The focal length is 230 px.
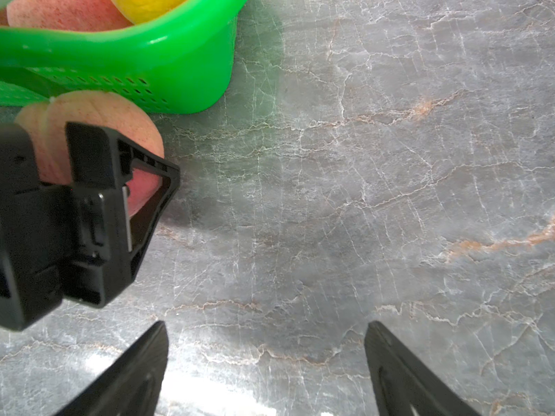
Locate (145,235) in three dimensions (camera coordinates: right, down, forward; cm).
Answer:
(-7.7, 1.5, 13.2)

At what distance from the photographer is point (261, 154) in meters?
0.179

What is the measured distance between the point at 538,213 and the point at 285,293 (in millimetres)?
182

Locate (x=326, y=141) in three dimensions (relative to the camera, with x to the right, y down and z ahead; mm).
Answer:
(37, -48, 182)

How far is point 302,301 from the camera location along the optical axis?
0.522ft

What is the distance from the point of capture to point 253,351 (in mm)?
153

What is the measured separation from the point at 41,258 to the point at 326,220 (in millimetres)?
150

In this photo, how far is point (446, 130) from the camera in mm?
185

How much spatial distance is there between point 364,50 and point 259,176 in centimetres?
13.5

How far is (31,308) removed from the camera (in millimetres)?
76

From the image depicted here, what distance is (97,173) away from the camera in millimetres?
88

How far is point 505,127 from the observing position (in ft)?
0.609

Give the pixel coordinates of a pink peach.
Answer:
[107, 107]

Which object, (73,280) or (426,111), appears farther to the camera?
(426,111)

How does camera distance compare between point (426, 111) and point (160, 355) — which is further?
point (426, 111)

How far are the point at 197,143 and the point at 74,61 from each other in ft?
0.310

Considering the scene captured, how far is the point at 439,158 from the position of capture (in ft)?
0.592
